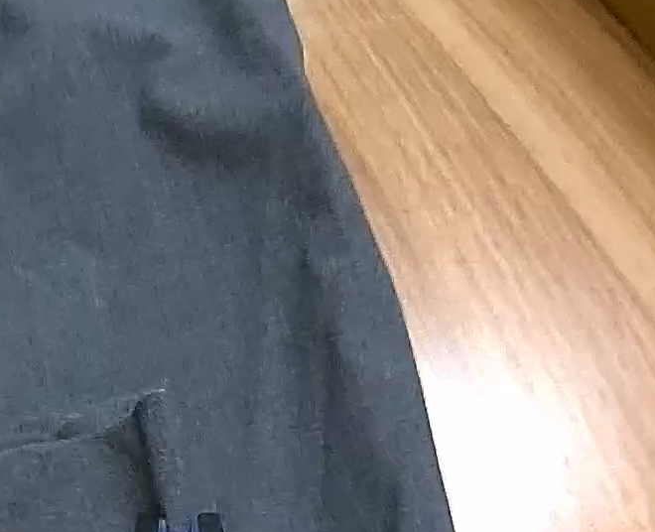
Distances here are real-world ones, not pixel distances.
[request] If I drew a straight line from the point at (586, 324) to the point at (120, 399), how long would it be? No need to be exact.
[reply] 152 millimeters
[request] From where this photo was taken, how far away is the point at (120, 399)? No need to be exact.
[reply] 191 millimeters
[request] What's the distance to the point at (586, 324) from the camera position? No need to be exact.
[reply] 238 millimeters
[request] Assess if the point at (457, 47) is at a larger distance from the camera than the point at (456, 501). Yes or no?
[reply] yes
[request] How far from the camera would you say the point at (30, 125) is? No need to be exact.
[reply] 235 millimeters
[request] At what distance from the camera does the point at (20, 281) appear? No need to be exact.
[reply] 209 millimeters
